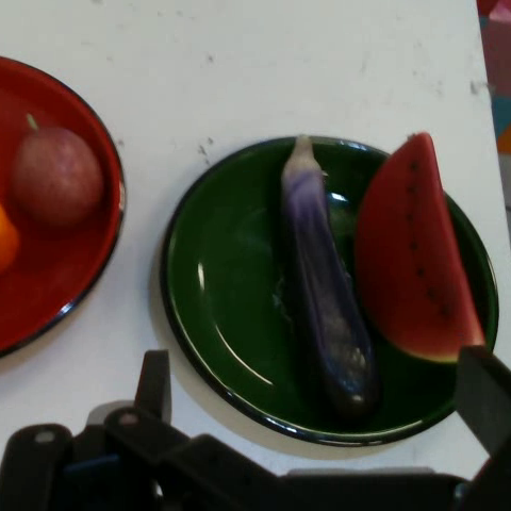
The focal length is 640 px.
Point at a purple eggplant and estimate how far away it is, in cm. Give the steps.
Location: (326, 287)
Opposite edges: (285, 164), (357, 417)
Size in pixels = √((357 - 285)² + (417 - 164)²) = 263 px
True size ≈ 18.1 cm
Depth = focal length × true size / size in pixels = 640 × 18.1 / 263 = 44.0 cm
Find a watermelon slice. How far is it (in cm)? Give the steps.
Location: (414, 256)
Opposite edges: (381, 165), (434, 359)
Size in pixels = √((434 - 381)² + (359 - 165)²) = 201 px
True size ≈ 13.5 cm
Depth = focal length × true size / size in pixels = 640 × 13.5 / 201 = 43.0 cm
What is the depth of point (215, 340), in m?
0.423
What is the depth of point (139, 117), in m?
0.515
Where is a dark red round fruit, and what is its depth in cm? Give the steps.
Location: (56, 175)
Opposite edges: (57, 128), (57, 225)
Size in pixels = 225 - 128 = 97 px
True size ≈ 6.5 cm
Depth = focal length × true size / size in pixels = 640 × 6.5 / 97 = 42.9 cm
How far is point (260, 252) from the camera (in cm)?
46.3
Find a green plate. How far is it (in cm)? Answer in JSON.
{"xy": [224, 287], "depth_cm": 44.6}
